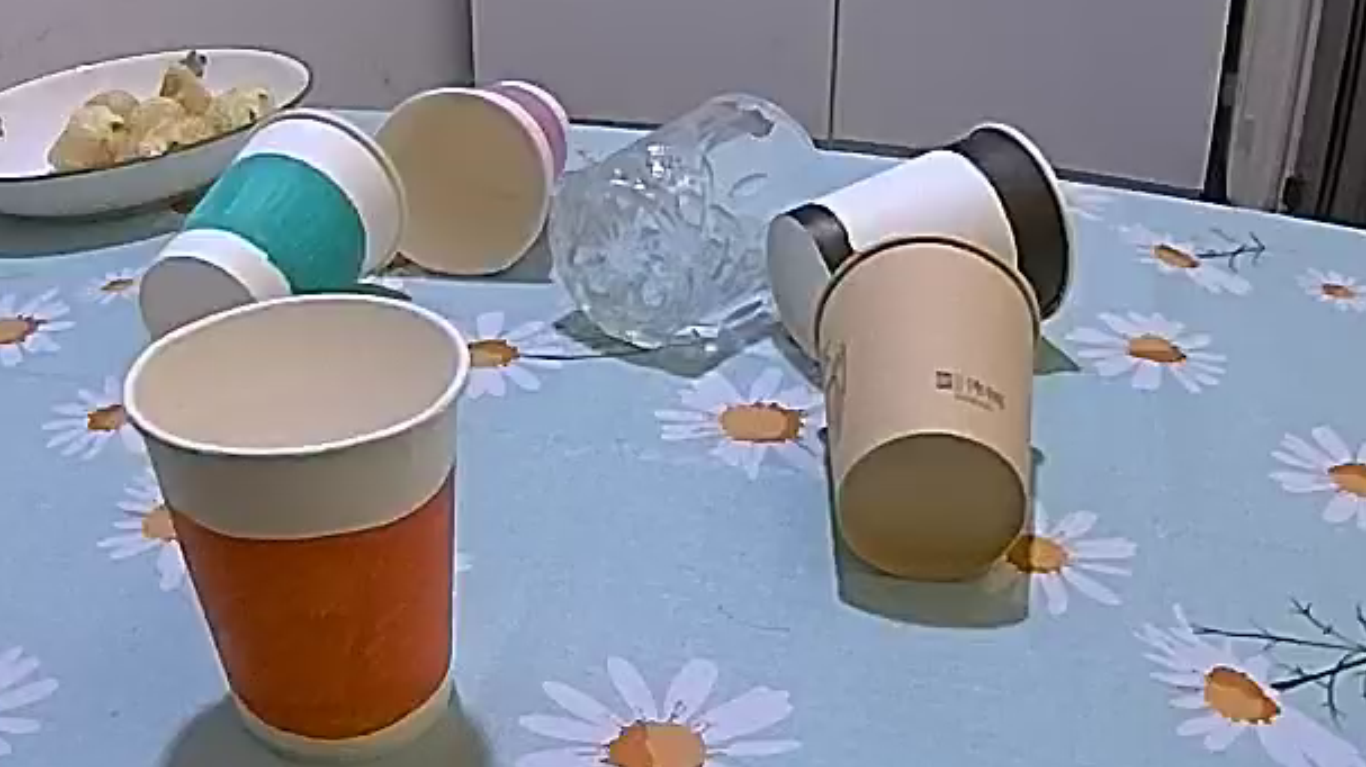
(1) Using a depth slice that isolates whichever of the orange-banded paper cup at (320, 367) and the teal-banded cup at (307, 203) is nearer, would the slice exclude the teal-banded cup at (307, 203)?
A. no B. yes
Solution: B. yes
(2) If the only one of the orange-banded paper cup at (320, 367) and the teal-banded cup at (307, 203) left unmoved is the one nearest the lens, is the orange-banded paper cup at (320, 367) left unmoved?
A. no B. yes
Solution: B. yes
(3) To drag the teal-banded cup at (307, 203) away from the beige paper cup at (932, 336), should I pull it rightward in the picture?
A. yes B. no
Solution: B. no
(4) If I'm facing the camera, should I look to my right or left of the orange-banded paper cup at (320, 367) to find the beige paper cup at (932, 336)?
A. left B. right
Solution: A. left
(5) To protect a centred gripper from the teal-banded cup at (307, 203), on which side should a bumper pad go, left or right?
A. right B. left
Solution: B. left
